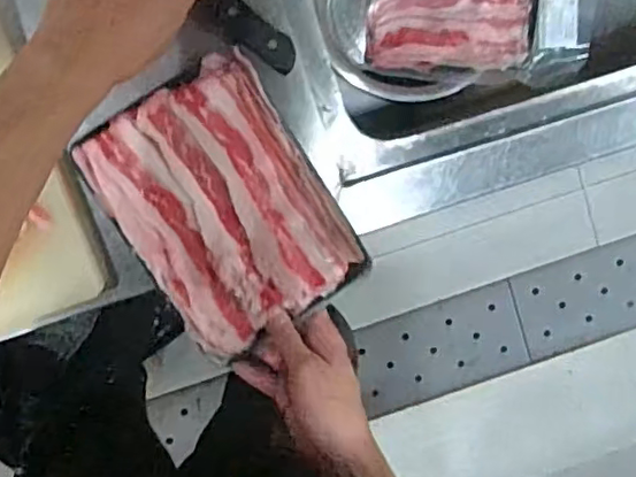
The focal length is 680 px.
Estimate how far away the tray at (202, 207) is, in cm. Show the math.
Opposite edges: (150, 92), (297, 317)
Real span ~ 21.7 cm
Span in the image = sqrt((297 - 150)**2 + (317 - 92)**2) = 269 px
Distance = focal length * real span / span in the image = 680 * 21.7 / 269 = 54.9 cm
